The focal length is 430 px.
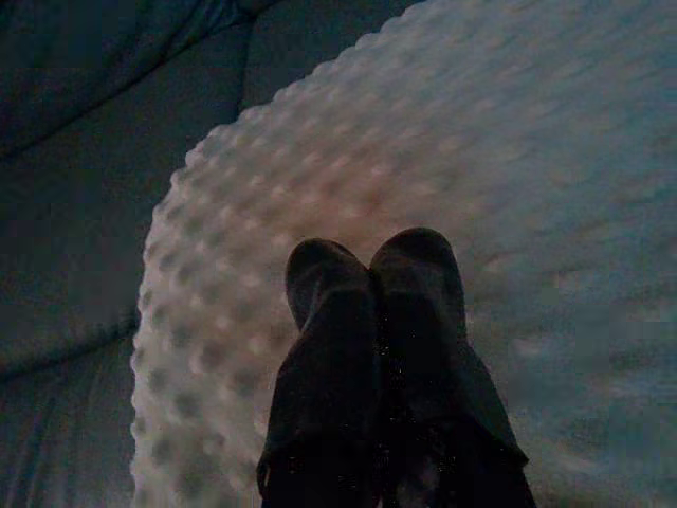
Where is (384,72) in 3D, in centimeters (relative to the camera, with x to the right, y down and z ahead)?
(1.6, -7.1, 16.6)

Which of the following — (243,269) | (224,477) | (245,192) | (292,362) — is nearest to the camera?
(292,362)

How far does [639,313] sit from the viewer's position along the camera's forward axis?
8.2 cm

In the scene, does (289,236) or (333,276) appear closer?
(333,276)

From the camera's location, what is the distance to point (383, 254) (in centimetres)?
9.3

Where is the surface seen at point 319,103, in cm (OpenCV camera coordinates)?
(-1.0, -6.2, 17.5)

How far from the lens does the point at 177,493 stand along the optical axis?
0.102 m

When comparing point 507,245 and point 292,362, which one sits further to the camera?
point 507,245

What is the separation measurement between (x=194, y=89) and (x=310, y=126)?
0.966 ft

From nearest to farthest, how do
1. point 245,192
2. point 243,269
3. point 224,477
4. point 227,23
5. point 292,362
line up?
point 292,362 < point 224,477 < point 243,269 < point 245,192 < point 227,23

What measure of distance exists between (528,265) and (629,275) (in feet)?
0.067

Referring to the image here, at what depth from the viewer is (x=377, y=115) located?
0.513ft

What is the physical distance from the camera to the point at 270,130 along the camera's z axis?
17.7cm

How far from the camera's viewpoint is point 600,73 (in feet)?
0.395

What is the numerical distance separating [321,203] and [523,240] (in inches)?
2.59

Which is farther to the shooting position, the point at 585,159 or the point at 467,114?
the point at 467,114

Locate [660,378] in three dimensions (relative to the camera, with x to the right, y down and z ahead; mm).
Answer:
(57, 22, 76)

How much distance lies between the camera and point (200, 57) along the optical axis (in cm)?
42.2

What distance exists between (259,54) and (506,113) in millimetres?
322

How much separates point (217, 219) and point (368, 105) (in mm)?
71

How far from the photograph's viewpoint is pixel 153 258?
0.162 meters

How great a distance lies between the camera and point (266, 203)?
15.2 centimetres

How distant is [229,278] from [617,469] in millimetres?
108
